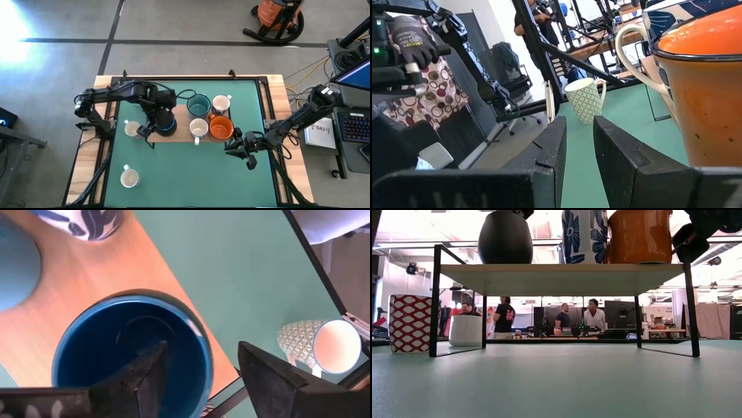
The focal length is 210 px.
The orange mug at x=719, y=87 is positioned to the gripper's right.
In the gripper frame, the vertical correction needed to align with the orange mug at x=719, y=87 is 1.3 in up.
